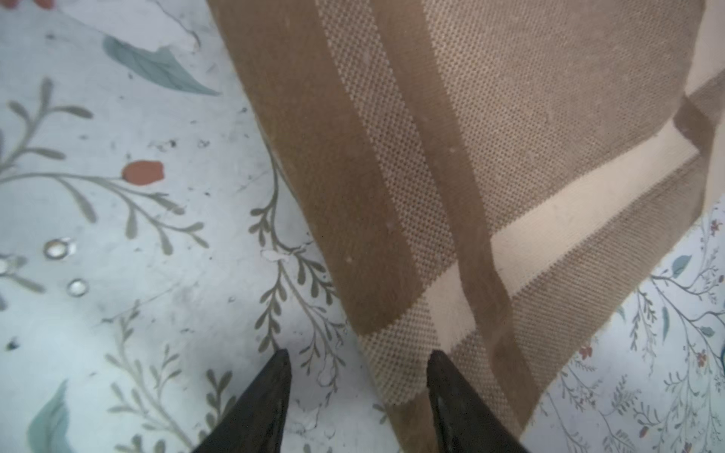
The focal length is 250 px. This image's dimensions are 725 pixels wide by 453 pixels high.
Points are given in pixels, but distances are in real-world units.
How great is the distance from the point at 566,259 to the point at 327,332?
0.132 metres

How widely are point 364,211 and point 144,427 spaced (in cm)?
10.1

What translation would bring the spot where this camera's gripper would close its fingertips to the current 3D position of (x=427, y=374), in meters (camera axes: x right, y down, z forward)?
(0.025, 0.003, 0.001)

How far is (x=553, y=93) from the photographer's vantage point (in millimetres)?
112

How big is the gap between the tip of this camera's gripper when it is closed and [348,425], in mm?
33

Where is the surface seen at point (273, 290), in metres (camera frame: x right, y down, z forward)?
(-0.032, 0.024, 0.096)

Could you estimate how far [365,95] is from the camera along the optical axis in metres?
0.095

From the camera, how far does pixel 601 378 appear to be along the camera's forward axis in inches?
6.65

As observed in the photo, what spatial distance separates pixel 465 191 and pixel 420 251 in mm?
32

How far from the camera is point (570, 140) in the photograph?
12.0cm

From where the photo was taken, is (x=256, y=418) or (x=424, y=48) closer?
(x=256, y=418)

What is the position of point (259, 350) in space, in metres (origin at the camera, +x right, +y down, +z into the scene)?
(-0.037, 0.044, 0.095)

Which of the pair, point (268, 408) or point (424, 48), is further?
point (424, 48)

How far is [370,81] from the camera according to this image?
94 millimetres

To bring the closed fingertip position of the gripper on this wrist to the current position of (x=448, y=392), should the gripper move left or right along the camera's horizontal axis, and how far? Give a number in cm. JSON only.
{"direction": "right", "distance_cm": 2.6}

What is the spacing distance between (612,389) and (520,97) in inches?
7.89

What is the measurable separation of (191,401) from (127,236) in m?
0.057

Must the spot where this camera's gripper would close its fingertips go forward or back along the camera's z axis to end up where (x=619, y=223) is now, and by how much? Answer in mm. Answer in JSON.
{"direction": "forward", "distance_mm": 46}

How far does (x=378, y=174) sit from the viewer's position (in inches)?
3.88

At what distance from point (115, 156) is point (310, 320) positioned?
82mm

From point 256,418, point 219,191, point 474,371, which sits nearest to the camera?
point 256,418

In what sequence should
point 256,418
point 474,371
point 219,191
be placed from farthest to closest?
point 474,371
point 219,191
point 256,418

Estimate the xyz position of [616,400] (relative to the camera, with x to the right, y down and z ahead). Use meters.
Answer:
(0.178, 0.115, 0.176)

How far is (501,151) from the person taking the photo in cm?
10.9

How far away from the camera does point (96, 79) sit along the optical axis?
0.250ft

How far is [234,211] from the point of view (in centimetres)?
9.0
